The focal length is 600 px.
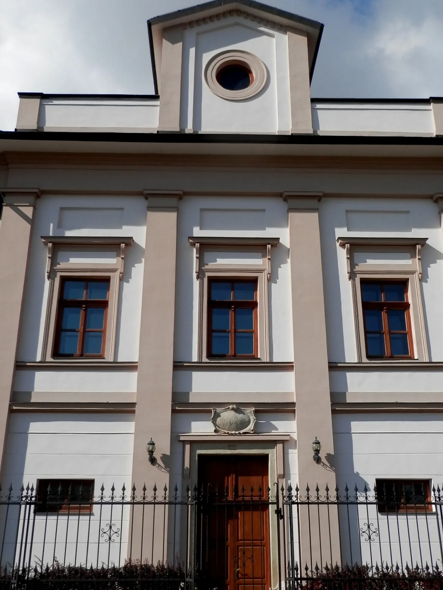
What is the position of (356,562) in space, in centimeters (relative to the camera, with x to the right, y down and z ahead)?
(213, 421, 917)

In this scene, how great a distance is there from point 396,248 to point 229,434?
4927mm

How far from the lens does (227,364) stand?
10591 mm

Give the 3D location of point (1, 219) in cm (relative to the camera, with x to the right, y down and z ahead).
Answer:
(-427, -145, 1172)

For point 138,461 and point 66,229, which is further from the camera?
point 66,229

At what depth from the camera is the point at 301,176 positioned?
12114 mm

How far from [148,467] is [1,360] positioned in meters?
3.25

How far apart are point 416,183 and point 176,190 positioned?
487 centimetres

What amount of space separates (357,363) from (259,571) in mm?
3907

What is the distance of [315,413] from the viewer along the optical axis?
10.1 meters

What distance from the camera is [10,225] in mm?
11631

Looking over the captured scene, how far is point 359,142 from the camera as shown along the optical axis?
38.8ft

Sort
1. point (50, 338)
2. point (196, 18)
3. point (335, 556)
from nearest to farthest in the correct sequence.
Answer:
point (335, 556) < point (50, 338) < point (196, 18)

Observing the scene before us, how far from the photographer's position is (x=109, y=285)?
11.5 metres

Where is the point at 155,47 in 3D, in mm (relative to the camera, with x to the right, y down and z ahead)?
(-1555, -5827, 14323)

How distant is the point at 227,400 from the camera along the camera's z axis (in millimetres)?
10347

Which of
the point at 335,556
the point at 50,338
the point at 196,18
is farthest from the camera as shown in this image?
the point at 196,18

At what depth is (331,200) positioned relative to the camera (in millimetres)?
12032

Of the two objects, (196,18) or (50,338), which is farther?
(196,18)

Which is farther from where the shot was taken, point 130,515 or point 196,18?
point 196,18

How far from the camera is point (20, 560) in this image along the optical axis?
7395 mm

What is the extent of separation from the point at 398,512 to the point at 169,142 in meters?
7.92

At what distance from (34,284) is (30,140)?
2.89m
